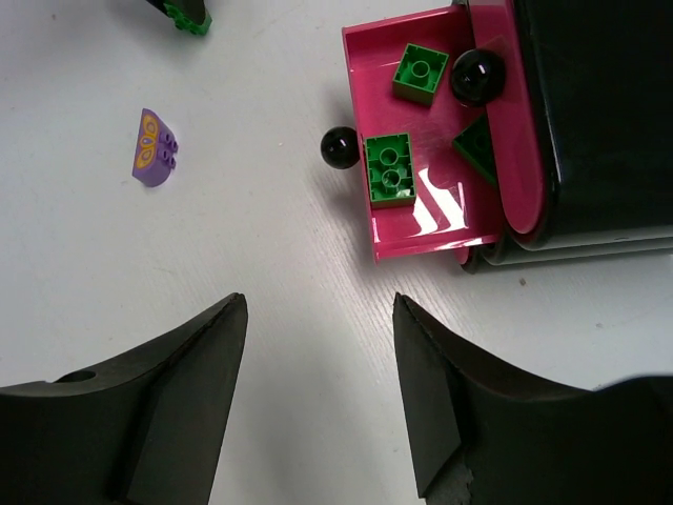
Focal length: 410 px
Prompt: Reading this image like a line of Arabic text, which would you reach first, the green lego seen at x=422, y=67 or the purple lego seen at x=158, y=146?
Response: the green lego

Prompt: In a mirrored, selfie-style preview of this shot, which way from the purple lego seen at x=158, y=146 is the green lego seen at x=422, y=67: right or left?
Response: left

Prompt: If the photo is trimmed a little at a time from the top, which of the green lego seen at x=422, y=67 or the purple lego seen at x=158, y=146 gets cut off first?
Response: the green lego

